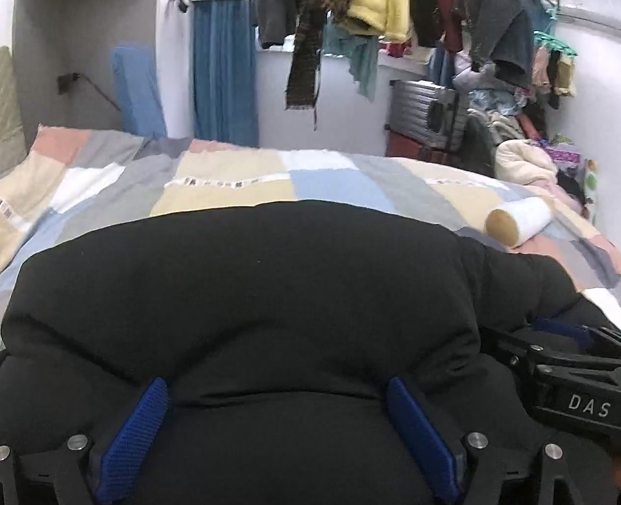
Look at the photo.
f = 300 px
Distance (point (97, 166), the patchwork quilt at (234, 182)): 38.0 centimetres
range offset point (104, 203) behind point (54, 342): 35.8 centimetres
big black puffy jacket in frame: yes
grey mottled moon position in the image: no grey mottled moon visible
